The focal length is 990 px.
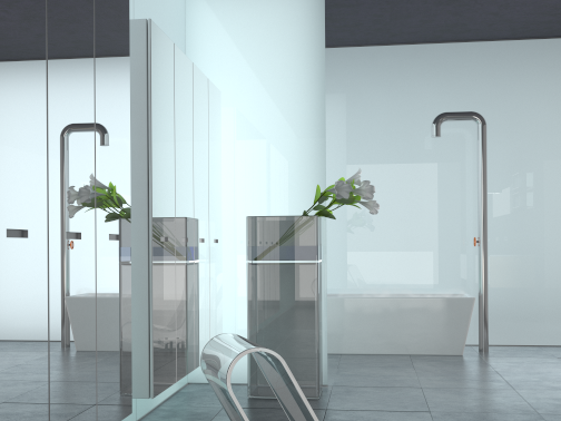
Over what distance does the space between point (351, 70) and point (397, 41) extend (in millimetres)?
672

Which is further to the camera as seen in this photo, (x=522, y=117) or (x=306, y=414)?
(x=522, y=117)

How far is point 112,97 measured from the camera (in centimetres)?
486

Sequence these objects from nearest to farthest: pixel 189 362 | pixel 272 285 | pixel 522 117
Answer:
pixel 189 362
pixel 272 285
pixel 522 117

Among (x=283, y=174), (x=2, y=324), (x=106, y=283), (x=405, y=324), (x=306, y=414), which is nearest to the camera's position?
(x=2, y=324)

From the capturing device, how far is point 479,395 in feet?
27.1

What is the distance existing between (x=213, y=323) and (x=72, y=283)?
3.81 metres

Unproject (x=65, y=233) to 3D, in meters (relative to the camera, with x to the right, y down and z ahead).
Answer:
(-0.89, 0.09, 4.04)

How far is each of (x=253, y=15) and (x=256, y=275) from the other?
2.46 metres

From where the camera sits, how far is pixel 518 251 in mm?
12451

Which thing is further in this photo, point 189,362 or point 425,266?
point 425,266

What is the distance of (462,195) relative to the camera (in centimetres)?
1253

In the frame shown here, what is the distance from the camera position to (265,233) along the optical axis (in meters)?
8.08

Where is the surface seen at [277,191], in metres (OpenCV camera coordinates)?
(-0.03, -0.17, 8.88)

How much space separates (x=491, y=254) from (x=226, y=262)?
4.72 m

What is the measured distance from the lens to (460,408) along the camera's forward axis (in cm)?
762

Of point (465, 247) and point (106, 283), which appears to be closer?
point (106, 283)

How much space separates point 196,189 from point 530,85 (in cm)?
660

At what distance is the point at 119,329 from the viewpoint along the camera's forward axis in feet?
16.1

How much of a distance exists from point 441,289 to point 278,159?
439cm

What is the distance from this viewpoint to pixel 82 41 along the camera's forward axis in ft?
14.3

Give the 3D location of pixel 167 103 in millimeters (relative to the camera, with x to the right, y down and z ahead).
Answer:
(-711, -675, 6193)

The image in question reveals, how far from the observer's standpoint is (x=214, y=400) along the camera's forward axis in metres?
7.93
